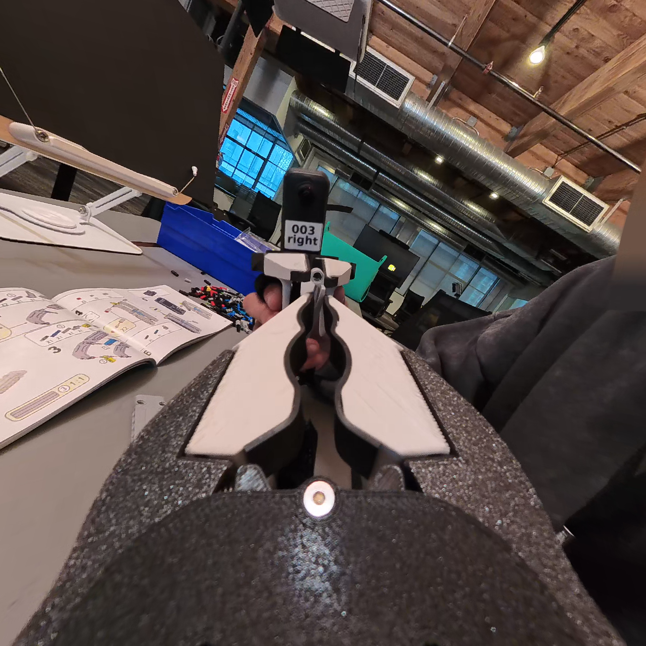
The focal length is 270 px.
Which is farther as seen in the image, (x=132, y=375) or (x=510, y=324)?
(x=510, y=324)

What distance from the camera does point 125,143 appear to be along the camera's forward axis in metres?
0.394

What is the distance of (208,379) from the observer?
0.083 metres

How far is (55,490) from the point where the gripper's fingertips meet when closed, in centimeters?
18.7

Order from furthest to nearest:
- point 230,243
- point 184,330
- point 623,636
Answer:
point 230,243 → point 184,330 → point 623,636

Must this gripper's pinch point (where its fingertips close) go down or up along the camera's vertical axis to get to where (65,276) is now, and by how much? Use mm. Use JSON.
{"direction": "up", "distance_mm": 43}

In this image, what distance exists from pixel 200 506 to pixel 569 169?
16.785 ft

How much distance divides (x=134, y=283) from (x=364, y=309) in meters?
3.493

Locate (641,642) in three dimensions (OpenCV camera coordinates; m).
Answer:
(0.198, 0.198, 0.168)

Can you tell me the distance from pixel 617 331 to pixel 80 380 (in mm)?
464

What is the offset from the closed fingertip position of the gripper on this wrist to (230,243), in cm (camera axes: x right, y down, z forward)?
(-20.1, -15.9, 43.7)

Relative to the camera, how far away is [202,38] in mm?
493

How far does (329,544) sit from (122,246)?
60.9 cm

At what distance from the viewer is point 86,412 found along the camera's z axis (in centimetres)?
20.1

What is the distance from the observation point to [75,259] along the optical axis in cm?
37.9

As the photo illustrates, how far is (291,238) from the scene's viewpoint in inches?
11.35

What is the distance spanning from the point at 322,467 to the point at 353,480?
36 millimetres

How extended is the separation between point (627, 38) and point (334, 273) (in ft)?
12.661

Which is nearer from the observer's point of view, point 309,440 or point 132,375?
point 132,375

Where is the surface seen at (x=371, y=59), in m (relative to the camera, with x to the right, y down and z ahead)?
(0.538, -2.893, 2.978)

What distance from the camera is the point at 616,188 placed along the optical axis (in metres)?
3.145

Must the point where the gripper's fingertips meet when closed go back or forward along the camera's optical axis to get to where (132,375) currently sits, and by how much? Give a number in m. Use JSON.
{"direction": "forward", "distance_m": 0.102}

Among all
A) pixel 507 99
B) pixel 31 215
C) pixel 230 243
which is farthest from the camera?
pixel 507 99

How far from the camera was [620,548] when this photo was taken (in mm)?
193

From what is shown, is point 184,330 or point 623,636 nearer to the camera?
point 623,636

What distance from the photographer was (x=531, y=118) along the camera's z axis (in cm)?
328.0

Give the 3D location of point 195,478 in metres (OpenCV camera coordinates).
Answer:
(-0.027, 0.033, 0.058)
